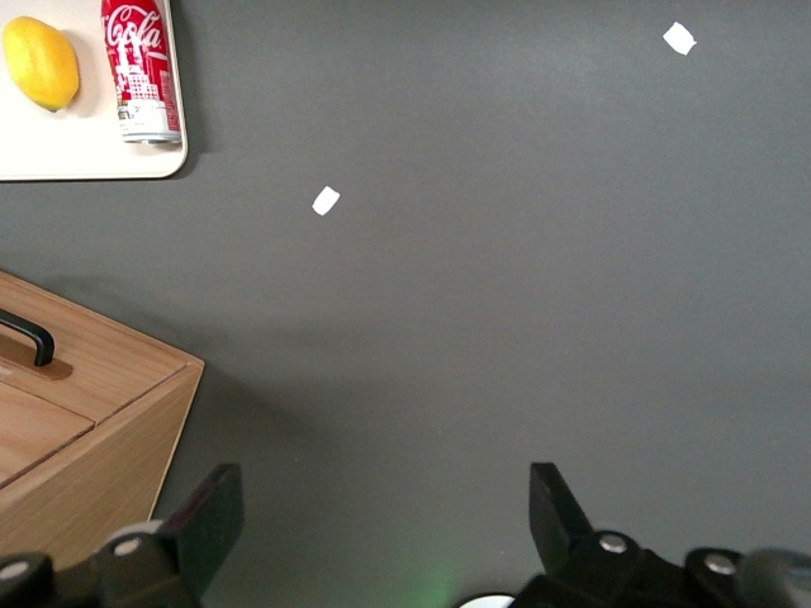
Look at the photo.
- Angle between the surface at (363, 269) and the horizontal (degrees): 0°
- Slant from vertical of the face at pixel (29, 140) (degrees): 90°
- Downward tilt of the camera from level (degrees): 75°
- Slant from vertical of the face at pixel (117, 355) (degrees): 1°
